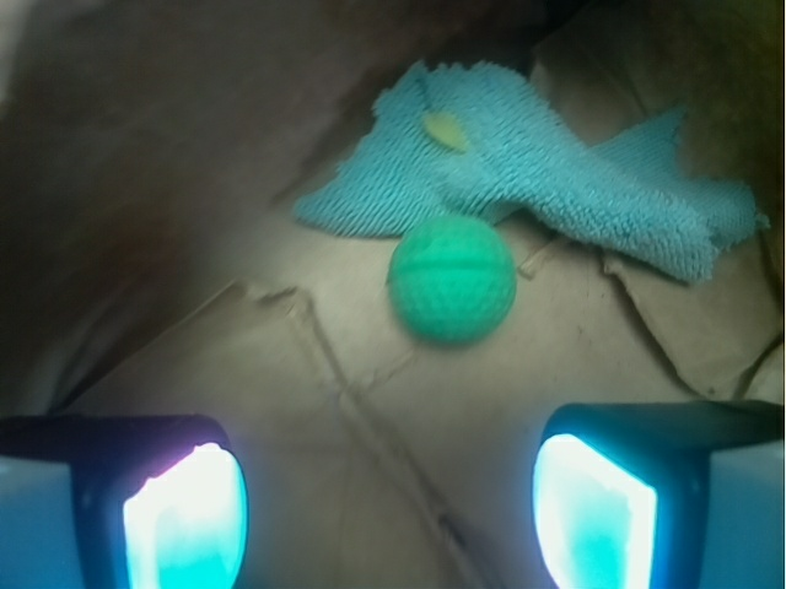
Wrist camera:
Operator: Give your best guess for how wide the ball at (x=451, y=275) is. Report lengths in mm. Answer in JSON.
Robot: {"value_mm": 40}
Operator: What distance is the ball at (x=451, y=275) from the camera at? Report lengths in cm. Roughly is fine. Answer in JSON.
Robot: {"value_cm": 12}
